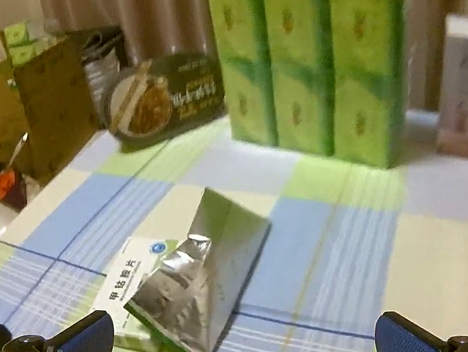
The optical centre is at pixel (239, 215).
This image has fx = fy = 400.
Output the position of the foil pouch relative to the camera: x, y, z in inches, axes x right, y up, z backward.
(-1.9, -2.6, -12.9)
